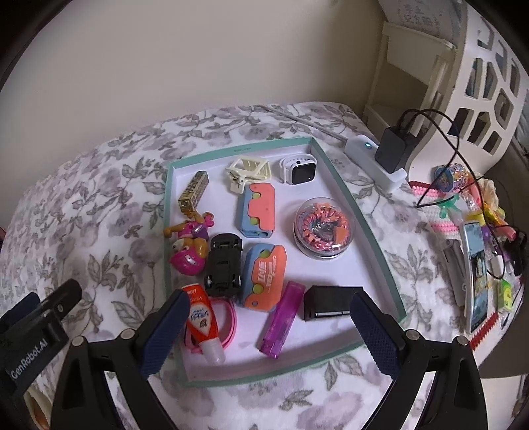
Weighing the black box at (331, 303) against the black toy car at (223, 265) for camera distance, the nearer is the black box.
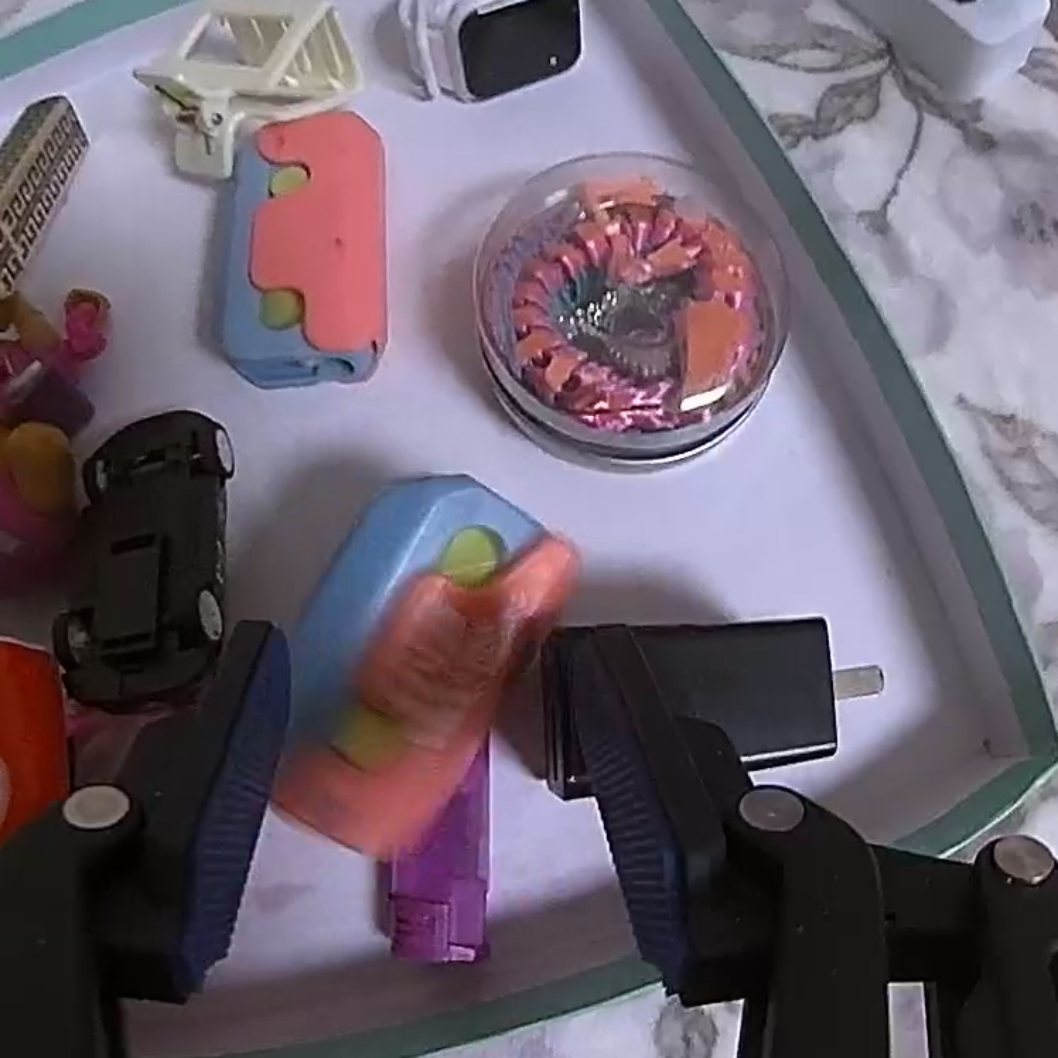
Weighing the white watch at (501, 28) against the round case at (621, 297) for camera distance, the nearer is the round case.
